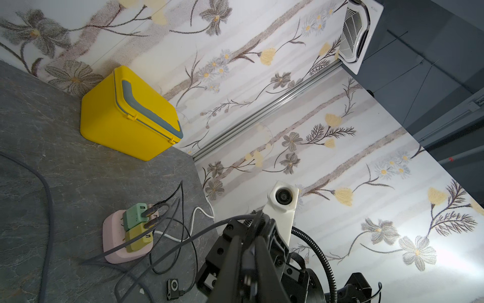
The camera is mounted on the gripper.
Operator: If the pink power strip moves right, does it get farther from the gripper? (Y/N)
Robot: N.
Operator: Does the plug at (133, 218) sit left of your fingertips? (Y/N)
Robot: Y.
